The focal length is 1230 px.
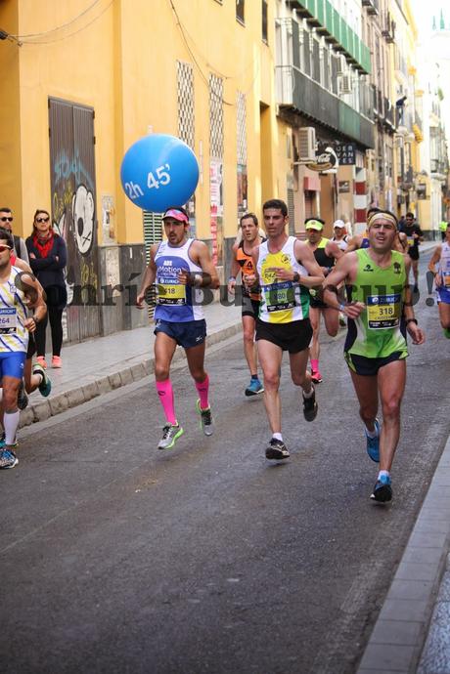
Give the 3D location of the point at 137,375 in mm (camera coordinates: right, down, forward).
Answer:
(-1045, 461, 14695)

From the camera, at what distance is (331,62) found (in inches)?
1689

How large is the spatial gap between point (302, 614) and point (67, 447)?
192 inches

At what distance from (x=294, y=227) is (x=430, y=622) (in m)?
31.6

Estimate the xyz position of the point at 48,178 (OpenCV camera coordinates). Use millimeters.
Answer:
(-2363, -2127, 16484)

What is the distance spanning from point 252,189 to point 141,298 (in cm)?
2103

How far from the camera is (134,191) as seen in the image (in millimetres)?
13977

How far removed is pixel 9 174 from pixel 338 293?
8.74 m

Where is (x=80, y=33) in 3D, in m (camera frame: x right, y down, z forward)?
(-2.11, -4.44, 18.02)

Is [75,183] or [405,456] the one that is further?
[75,183]

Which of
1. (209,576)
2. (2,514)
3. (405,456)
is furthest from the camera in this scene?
(405,456)

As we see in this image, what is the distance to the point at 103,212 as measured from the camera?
19156 millimetres

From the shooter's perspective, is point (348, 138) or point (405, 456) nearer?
point (405, 456)

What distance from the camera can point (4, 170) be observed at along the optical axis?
15.6 metres

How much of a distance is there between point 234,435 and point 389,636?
5.33 metres

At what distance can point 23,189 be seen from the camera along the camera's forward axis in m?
15.6

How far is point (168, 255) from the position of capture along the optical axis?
9.76 metres

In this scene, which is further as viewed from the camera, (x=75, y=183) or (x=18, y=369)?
(x=75, y=183)

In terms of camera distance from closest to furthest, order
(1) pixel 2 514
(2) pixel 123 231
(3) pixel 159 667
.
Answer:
(3) pixel 159 667, (1) pixel 2 514, (2) pixel 123 231

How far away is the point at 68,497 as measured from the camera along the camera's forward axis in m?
7.93

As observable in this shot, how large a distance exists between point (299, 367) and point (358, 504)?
2240 mm

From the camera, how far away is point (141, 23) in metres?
20.8

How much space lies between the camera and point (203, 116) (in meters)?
25.4
